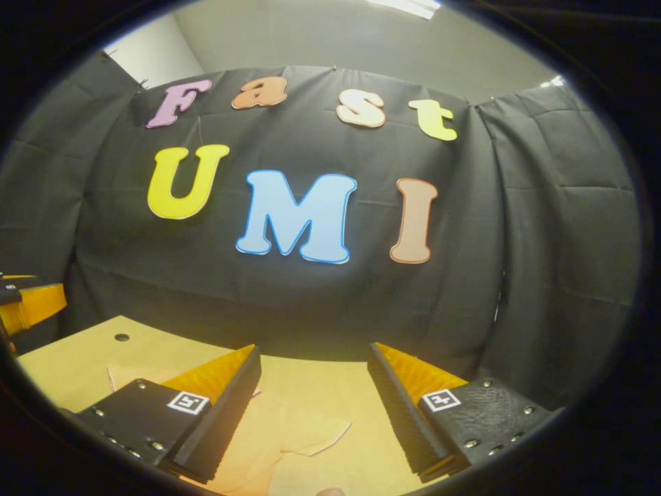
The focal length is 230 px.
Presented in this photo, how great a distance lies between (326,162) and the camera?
66.2 cm

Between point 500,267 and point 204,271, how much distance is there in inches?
40.72

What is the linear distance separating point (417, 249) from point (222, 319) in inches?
26.53

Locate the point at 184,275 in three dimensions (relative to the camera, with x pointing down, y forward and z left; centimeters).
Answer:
(10.1, 59.9, 47.6)

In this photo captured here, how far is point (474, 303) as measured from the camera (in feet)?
2.066

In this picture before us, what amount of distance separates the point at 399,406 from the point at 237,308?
641mm

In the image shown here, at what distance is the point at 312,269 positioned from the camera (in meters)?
0.646

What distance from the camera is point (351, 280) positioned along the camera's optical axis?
653 mm

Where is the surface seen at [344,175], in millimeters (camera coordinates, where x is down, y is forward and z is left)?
(-261, 664, -48)

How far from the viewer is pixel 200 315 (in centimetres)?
59.6

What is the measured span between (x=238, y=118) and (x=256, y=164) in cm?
27.7

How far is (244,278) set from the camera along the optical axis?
62.5cm

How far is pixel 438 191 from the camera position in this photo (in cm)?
67.5

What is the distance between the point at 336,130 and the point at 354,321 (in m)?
0.727

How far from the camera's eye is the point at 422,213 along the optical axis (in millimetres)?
665

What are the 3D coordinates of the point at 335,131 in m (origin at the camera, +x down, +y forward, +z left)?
(-0.463, 0.670, -0.026)

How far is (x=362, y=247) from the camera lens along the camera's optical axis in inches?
25.91

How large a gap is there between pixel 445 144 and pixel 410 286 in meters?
0.618
